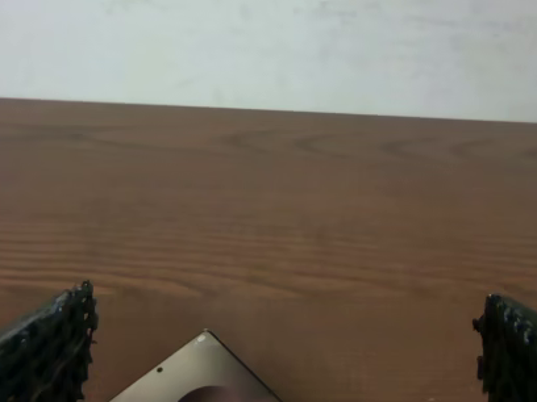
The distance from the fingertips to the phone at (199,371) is 18.8cm.
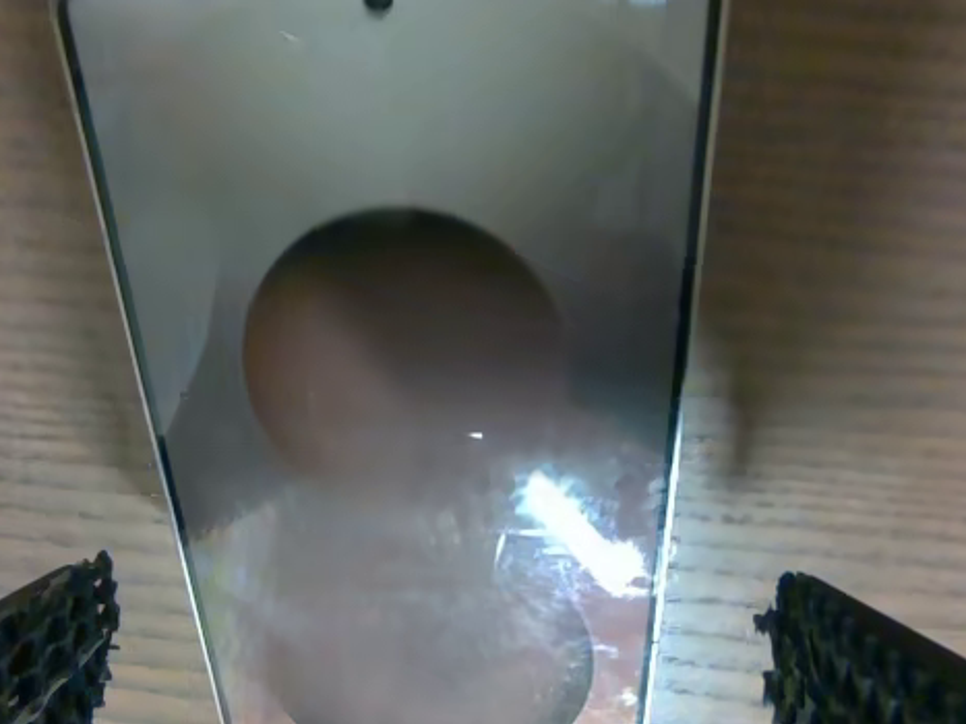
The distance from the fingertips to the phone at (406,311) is 4.3cm.
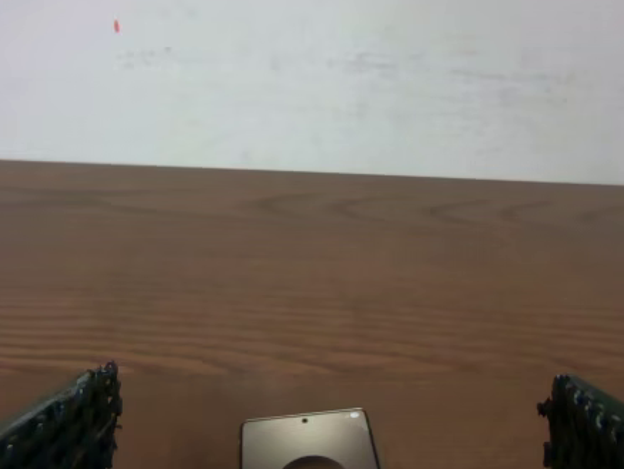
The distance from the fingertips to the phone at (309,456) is 19.3cm.
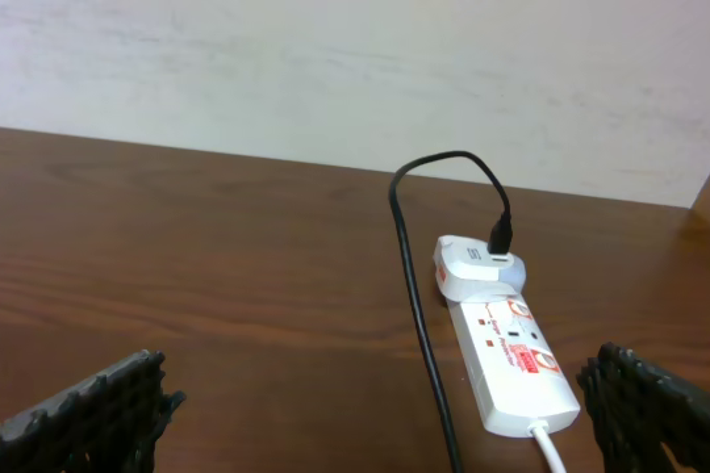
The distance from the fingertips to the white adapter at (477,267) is 26.6cm.
